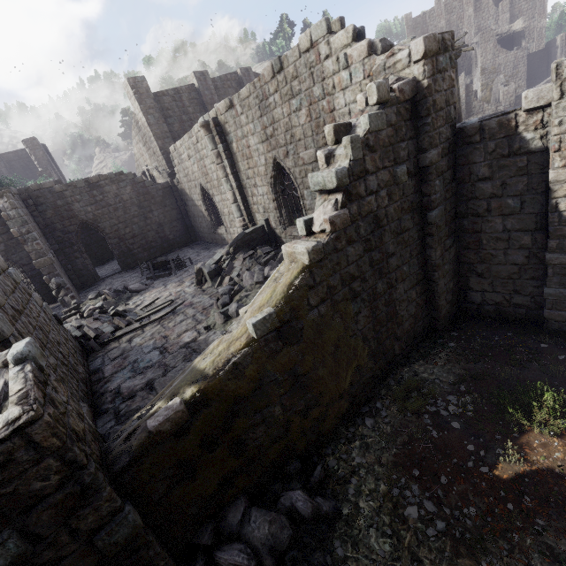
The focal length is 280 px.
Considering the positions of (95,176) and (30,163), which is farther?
(30,163)

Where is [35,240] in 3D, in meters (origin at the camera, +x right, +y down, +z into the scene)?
(-12.26, -2.08, 14.04)

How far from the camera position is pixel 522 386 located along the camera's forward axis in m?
6.05

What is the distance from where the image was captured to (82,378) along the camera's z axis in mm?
7418

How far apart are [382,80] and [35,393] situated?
755 centimetres

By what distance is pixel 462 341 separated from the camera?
8.09 m

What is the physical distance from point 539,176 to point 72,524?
10.6 m

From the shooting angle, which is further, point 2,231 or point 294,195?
point 294,195

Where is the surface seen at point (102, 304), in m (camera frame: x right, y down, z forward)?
(-8.56, 1.03, 13.40)

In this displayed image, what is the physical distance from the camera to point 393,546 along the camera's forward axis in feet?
15.2

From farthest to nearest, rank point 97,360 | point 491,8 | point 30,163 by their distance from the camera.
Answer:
1. point 491,8
2. point 30,163
3. point 97,360

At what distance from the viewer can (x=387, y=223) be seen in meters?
6.73

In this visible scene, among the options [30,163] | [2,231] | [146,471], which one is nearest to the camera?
[146,471]

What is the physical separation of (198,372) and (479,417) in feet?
19.8

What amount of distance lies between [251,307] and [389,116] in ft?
16.5

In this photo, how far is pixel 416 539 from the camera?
4.63 meters

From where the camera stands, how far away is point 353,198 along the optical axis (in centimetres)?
592

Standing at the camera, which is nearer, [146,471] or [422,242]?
[146,471]

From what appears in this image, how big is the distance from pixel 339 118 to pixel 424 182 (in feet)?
10.8

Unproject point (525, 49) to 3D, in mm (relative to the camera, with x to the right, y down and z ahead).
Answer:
(36779, -35439, 42875)

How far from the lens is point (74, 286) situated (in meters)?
19.0

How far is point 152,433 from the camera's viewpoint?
4.12m

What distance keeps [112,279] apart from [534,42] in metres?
74.5
